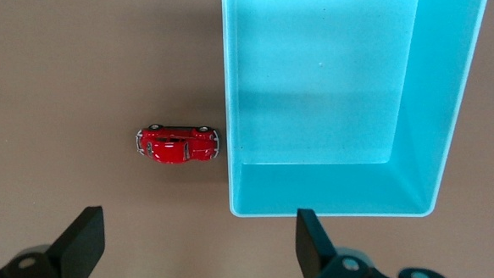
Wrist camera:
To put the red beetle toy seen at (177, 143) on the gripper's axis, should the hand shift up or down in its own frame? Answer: down
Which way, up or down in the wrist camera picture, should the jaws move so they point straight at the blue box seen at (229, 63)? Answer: up
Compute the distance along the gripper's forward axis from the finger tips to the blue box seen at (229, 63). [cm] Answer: 18.5
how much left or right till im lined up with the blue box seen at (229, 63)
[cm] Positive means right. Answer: 1.7
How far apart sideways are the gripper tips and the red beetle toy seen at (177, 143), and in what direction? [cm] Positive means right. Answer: -5.0
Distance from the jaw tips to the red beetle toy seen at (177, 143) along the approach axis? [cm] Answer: 27.3
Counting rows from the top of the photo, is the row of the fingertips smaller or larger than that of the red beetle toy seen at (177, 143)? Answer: larger
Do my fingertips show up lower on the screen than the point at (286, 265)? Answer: no
